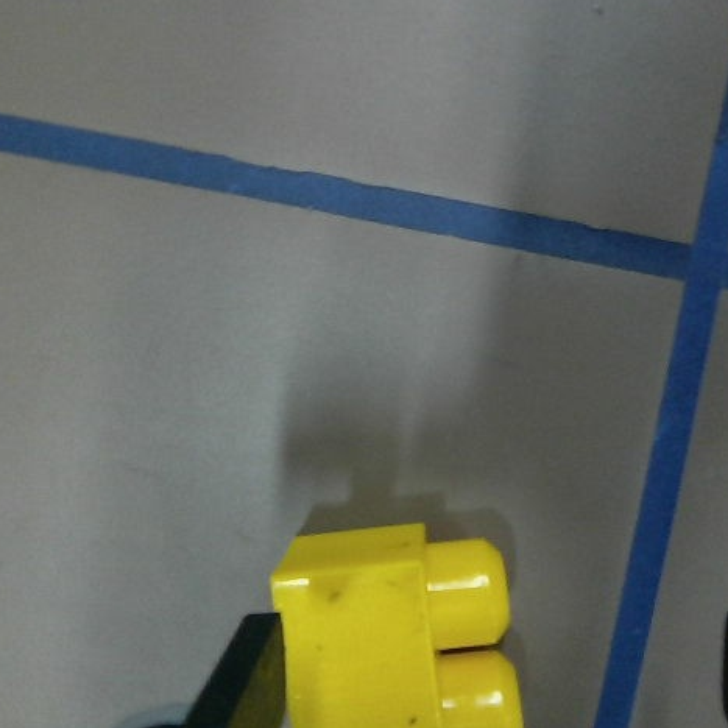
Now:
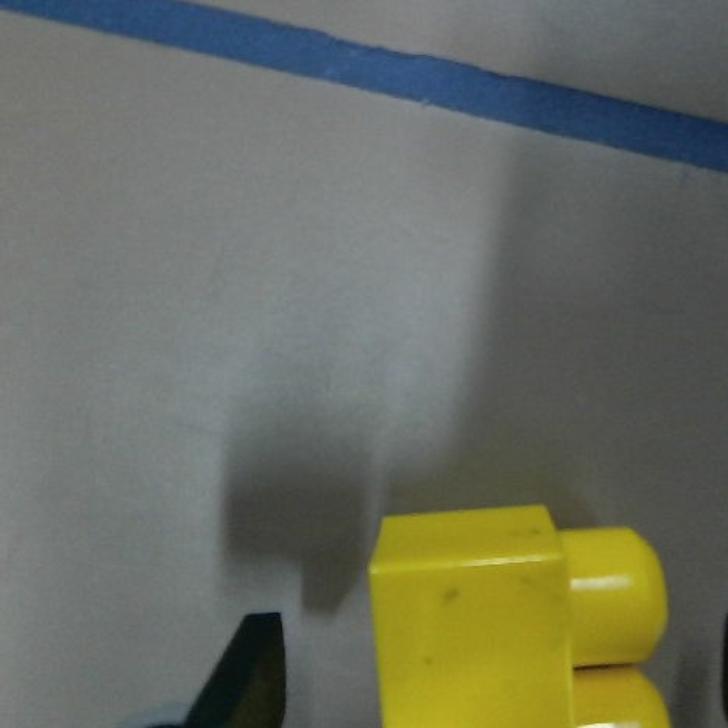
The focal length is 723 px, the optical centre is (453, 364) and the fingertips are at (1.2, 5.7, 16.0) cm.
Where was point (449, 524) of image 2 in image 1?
[341, 540]
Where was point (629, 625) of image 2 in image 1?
[479, 615]
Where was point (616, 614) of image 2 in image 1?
[470, 607]
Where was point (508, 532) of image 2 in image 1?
[384, 545]
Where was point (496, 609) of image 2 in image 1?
[370, 605]
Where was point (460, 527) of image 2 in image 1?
[349, 543]
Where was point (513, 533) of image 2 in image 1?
[388, 546]
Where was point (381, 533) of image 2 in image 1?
[287, 551]
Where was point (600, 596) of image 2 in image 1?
[456, 593]
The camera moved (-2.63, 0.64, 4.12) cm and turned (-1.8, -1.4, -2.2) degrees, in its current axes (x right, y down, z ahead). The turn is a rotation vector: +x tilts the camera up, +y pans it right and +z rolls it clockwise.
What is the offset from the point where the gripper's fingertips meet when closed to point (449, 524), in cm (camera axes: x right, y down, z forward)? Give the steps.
Match in image 1: (341, 540)
Lens distortion: small
Without the rotation = (341, 540) rotated by (1.8, 1.4, 2.2) degrees = (354, 512)
Disparity in x = 354 - 449 = -95 px
Pixels from centre = 354 - 453 = -99 px
Depth = (focal length · move right - pixels from centre · move ahead) / disparity = (723 · (-2.63) - (-99) · 4.12) / (-95) = (-1901.49 - (-407.88)) / (-95) = -1493.61 / (-95) = 15.7 cm
Right of the camera = (x - centre x) · depth / focal length = (449 - 453) · 15.7 / 723 = -0.1 cm
Down from the camera = (y - centre y) · depth / focal length = (524 - 364) · 15.7 / 723 = 3.5 cm
Offset = (right, down, depth) - fingertips = (-0.1, 3.5, 15.7) - (1.2, 5.7, 16.0) = (-1.3, -2.2, -0.3) cm
Between the fingers? no
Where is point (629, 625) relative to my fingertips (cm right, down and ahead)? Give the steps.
Match in image 1: (479, 615)
Lens distortion: small
Without the rotation = (479, 615) rotated by (1.8, 1.4, 2.2) degrees = (487, 591)
Disparity in x = 487 - 629 = -142 px
Pixels from centre = 487 - 453 = 34 px
Depth = (focal length · move right - pixels from centre · move ahead) / disparity = (723 · (-2.63) - 34 · 4.12) / (-142) = (-1901.49 - 140.08) / (-142) = -2041.57 / (-142) = 14.4 cm
Right of the camera = (x - centre x) · depth / focal length = (629 - 453) · 14.4 / 723 = 3.5 cm
Down from the camera = (y - centre y) · depth / focal length = (625 - 364) · 14.4 / 723 = 5.2 cm
Offset = (right, down, depth) - fingertips = (3.5, 5.2, 14.4) - (1.2, 5.7, 16.0) = (2.3, -0.5, -1.6) cm
Between the fingers? maybe
